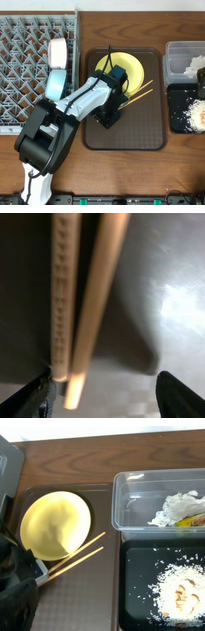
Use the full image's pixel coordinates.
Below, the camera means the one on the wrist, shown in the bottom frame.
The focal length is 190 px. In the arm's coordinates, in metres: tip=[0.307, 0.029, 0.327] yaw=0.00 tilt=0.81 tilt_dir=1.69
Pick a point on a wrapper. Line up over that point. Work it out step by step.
Wrapper: pixel (203, 516)
Going straight down, the gripper lands at: (146, 599)
Offset right in the picture ≈ 0.139 m
Offset up in the picture ≈ 0.179 m
Picture right, in the arm's axes = (cos(yaw), sin(yaw)) = (cos(0.00), sin(0.00)) = (1.000, 0.000)
Picture up, in the arm's axes = (-sin(yaw), cos(yaw)) = (0.000, 1.000)
Move = offset right * picture right + offset up * picture up = 0.139 * (1.000, 0.000) + 0.179 * (0.000, 1.000) = (0.139, 0.179) m
New position = tip + move = (0.307, 0.029) + (0.139, 0.179) = (0.446, 0.208) m
Distance to move = sqrt(0.139^2 + 0.179^2) = 0.227 m
Lined up before moving (within 0.02 m)? 0.227 >= 0.02, so no
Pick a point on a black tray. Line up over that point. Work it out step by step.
Black tray: pixel (134, 557)
Going straight down, the gripper lands at: (146, 599)
Offset right in the picture ≈ -0.024 m
Offset up in the picture ≈ 0.092 m
Picture right, in the arm's axes = (cos(yaw), sin(yaw)) = (cos(0.00), sin(0.00)) = (1.000, 0.000)
Picture up, in the arm's axes = (-sin(yaw), cos(yaw)) = (0.000, 1.000)
Move = offset right * picture right + offset up * picture up = -0.024 * (1.000, 0.000) + 0.092 * (0.000, 1.000) = (-0.024, 0.092) m
New position = tip + move = (0.307, 0.029) + (-0.024, 0.092) = (0.283, 0.121) m
Distance to move = sqrt((-0.024)^2 + 0.092^2) = 0.095 m
Lined up before moving (within 0.02 m)? 0.095 >= 0.02, so no
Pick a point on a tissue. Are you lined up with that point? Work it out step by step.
Tissue: pixel (183, 506)
Going straight down, the gripper lands at: (146, 599)
Offset right in the picture ≈ 0.095 m
Offset up in the picture ≈ 0.207 m
Picture right, in the arm's axes = (cos(yaw), sin(yaw)) = (cos(0.00), sin(0.00)) = (1.000, 0.000)
Picture up, in the arm's axes = (-sin(yaw), cos(yaw)) = (0.000, 1.000)
Move = offset right * picture right + offset up * picture up = 0.095 * (1.000, 0.000) + 0.207 * (0.000, 1.000) = (0.095, 0.207) m
New position = tip + move = (0.307, 0.029) + (0.095, 0.207) = (0.402, 0.236) m
Distance to move = sqrt(0.095^2 + 0.207^2) = 0.228 m
Lined up (within 0.02 m)? 0.228 >= 0.02, so no
